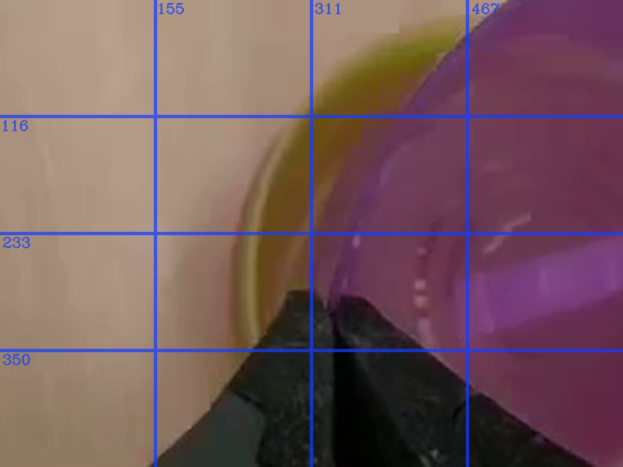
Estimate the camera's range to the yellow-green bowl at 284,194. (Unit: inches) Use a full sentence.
The distance from the camera to the yellow-green bowl at 284,194 is 7.9 inches.
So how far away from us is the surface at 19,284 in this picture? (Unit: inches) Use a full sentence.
From the viewpoint of this photo, the surface at 19,284 is 7.6 inches away.
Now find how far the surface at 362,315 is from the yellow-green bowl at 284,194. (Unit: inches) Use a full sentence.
A string stretched from the yellow-green bowl at 284,194 to the surface at 362,315 would measure 4.2 inches.
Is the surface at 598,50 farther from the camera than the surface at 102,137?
No
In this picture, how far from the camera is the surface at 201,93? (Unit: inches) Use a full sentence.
The distance from the camera to the surface at 201,93 is 8.7 inches.
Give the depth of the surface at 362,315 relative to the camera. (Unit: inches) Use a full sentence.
Looking through the camera, the surface at 362,315 is about 3.9 inches away.
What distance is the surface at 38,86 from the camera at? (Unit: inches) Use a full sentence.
Measured from the camera, the surface at 38,86 is 8.1 inches away.
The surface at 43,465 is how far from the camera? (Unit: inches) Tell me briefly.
The surface at 43,465 is at a depth of 7.3 inches.
